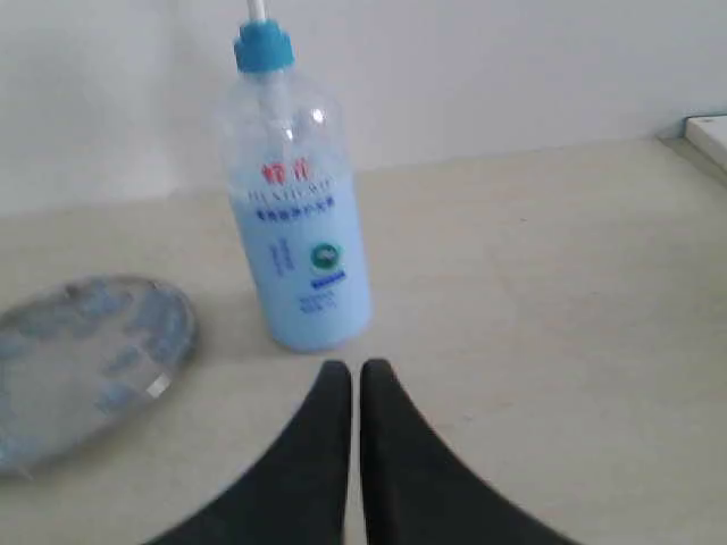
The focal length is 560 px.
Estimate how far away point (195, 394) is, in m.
0.408
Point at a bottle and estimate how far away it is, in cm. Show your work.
Location: (298, 233)
Opposite edges: (228, 183), (349, 165)
Apparent span = √((349 - 228)² + (183 - 165)²) = 122 px
Real span ≈ 8.0 cm
Depth = focal length × real span / apparent span = 560 × 8.0 / 122 = 36.7 cm
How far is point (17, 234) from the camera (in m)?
0.703
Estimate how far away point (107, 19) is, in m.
0.601
